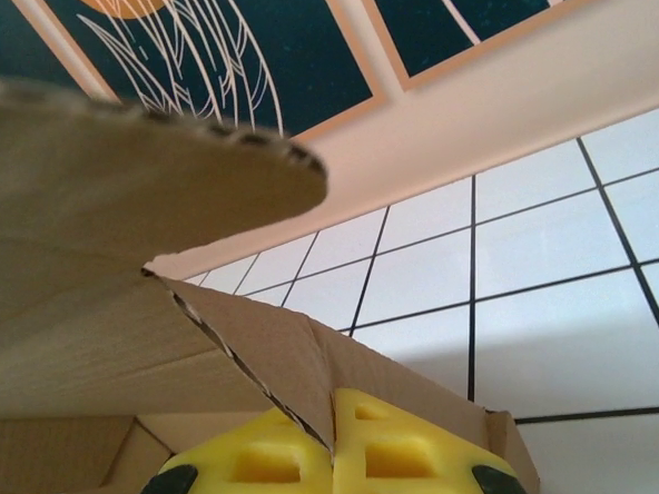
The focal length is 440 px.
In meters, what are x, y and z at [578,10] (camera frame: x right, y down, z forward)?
(0.222, -0.211, 0.397)

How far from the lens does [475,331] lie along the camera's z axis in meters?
0.289

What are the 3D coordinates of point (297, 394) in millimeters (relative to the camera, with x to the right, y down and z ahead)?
(-5, 25, 74)

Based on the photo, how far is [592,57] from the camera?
0.412 meters

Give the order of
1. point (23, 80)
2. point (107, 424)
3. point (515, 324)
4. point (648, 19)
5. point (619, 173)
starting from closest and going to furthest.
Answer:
1. point (107, 424)
2. point (515, 324)
3. point (619, 173)
4. point (648, 19)
5. point (23, 80)

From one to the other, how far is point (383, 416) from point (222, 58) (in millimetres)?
515

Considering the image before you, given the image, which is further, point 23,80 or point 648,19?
point 23,80

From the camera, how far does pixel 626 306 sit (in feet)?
0.805

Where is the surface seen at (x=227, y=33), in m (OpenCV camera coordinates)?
(-0.114, -0.238, 0.493)

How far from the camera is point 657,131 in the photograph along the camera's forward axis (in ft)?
1.187

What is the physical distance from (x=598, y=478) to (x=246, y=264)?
0.481 metres

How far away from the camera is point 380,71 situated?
0.472m

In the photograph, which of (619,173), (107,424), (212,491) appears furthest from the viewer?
(619,173)

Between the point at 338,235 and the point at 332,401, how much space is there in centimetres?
43.9

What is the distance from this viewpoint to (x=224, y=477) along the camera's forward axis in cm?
6.1

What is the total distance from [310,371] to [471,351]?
21.8cm

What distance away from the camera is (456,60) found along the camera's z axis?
0.446m

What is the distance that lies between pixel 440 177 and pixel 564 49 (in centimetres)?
16.7

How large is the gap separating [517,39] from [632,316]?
298mm

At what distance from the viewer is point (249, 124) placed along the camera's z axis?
1.801 ft

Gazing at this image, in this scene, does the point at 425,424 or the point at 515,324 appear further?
the point at 515,324

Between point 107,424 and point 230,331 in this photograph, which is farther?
point 107,424

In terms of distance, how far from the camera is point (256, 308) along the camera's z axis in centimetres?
8.7
